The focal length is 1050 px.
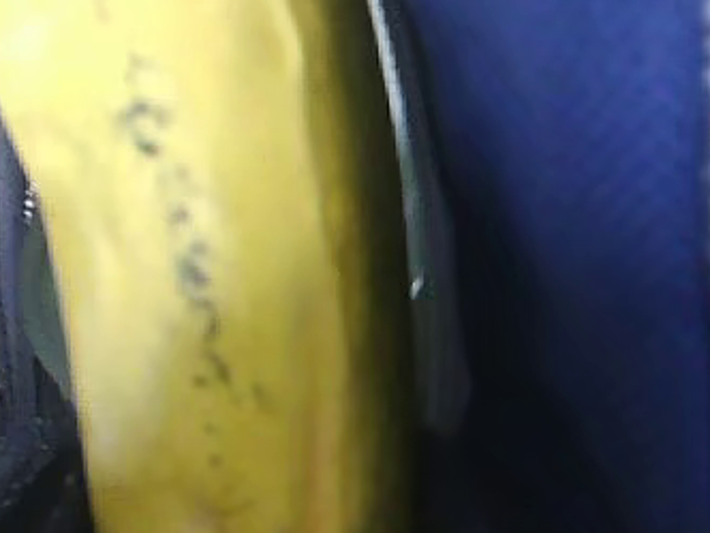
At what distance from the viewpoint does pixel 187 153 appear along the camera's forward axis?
3.34 inches

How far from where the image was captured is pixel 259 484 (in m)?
0.090

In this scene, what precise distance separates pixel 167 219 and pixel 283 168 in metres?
0.011

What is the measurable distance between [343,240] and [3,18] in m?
0.033

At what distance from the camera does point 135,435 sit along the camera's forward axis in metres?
0.090

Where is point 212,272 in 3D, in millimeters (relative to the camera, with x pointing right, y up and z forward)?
(-12, -1, 87)

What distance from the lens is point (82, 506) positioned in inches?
3.88

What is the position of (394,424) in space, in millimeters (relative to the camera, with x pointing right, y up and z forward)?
(4, -14, 95)

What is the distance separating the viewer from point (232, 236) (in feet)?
0.282

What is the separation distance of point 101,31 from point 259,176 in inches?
0.67

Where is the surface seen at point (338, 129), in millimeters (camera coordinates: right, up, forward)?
(-1, 11, 86)

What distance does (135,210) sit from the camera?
0.086 meters

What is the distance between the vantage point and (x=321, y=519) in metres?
0.091

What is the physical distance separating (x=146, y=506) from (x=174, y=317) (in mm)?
17

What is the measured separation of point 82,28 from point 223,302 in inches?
0.98

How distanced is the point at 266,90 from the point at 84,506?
44 millimetres

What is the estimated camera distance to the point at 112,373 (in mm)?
89

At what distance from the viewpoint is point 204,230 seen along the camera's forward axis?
3.39 inches
